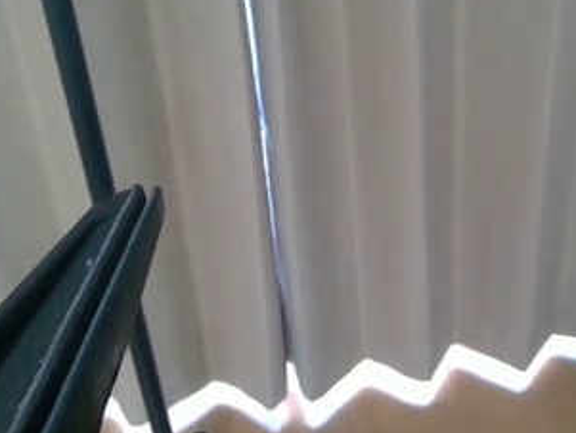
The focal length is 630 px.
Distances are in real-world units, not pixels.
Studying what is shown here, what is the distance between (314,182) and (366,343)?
0.33 meters

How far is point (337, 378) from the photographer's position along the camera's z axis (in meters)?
1.05

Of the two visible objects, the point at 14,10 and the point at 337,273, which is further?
the point at 337,273

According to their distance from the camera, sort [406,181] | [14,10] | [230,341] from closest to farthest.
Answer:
1. [14,10]
2. [406,181]
3. [230,341]

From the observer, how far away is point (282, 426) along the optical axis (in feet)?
3.37

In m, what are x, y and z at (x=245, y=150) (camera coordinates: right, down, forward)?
(-0.054, -0.085, 0.822)

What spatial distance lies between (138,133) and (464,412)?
66.4 cm

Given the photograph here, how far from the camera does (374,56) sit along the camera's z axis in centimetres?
79.1

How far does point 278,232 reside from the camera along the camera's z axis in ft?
2.93

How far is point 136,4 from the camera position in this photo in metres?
0.77

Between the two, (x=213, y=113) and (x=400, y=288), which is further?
(x=400, y=288)

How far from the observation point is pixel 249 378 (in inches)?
40.57

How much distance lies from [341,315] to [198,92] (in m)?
0.41

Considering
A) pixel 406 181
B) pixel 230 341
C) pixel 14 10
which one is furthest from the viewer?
pixel 230 341

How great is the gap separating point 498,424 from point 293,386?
336 mm

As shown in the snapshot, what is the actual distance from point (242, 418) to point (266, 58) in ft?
1.97

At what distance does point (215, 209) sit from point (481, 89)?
0.40 m

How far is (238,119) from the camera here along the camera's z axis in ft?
2.63

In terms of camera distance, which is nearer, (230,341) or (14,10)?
(14,10)

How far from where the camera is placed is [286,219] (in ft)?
2.87

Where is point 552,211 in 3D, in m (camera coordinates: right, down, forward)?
(0.388, -0.008, 0.903)

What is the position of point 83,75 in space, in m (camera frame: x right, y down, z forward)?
(-0.158, -0.109, 0.504)

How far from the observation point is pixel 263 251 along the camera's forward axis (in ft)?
2.95
